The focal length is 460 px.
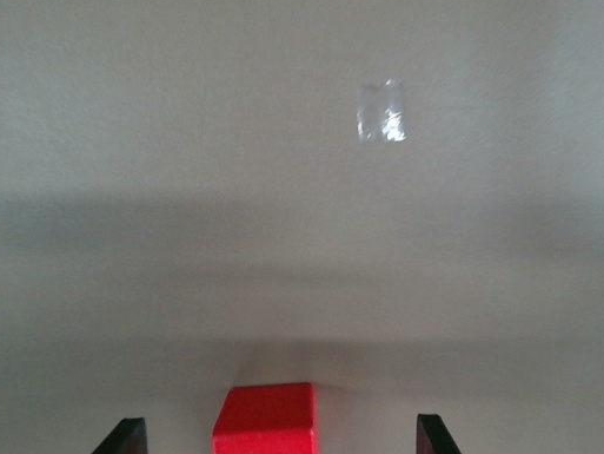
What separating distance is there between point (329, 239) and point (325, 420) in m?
0.105

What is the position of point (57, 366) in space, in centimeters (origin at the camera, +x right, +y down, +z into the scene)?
(-13.7, 7.8, 25.4)

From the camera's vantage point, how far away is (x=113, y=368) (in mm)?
253

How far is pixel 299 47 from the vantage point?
232mm

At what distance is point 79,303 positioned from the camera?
0.249 m

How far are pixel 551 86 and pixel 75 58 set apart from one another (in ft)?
0.789

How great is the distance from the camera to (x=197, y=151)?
0.238 meters

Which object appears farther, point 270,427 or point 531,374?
point 531,374

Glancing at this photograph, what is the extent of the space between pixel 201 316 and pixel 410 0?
0.638ft

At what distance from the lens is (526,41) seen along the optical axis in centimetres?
23.0

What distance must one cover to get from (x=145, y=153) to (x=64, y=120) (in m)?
0.044

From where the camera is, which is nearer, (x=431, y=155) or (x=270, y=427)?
(x=270, y=427)

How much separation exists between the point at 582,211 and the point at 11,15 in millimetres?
308

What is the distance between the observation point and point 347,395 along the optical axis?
254 mm

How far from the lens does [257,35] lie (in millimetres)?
231

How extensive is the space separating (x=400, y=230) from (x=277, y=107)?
90 mm

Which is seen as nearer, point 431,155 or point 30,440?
point 431,155

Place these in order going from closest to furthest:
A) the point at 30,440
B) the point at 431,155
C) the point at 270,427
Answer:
the point at 270,427
the point at 431,155
the point at 30,440

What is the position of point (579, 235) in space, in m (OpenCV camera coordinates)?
(0.150, 0.004, 0.242)

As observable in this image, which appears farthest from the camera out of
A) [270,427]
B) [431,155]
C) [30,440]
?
[30,440]

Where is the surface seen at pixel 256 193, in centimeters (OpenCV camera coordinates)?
(-2.4, -1.7, 24.1)

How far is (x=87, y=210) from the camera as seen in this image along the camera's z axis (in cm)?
24.3

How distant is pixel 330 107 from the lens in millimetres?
235
